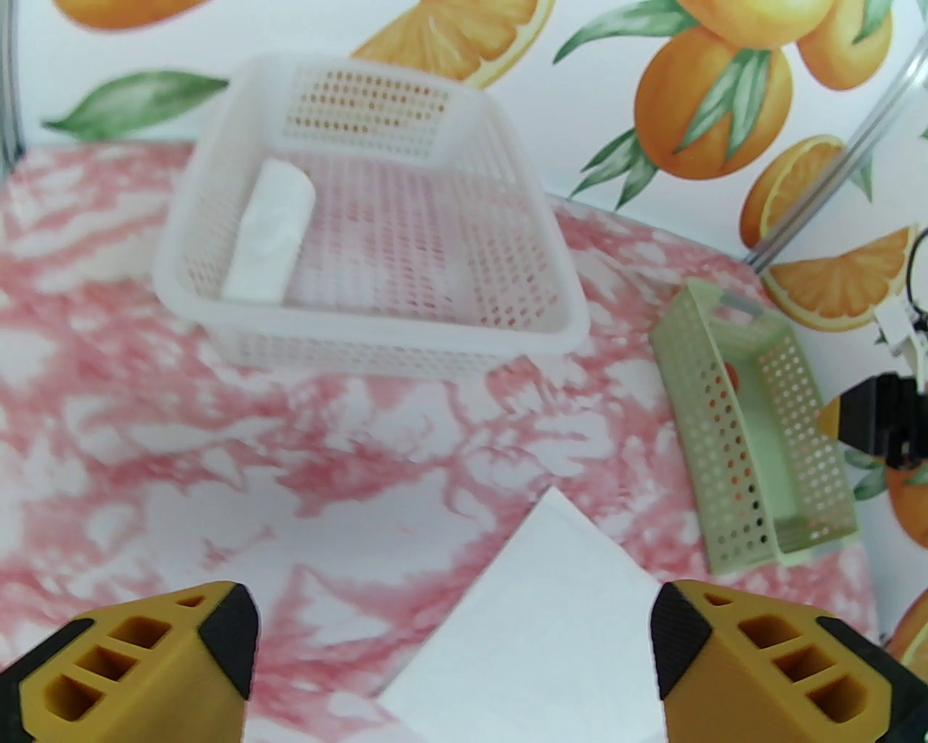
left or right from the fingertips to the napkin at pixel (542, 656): Right.
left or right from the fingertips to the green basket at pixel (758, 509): Right.
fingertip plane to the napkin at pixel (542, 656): 4.0 in.
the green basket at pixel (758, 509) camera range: 12.5 in.
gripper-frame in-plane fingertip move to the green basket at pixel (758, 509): Right 10.0 in / down 6.2 in.
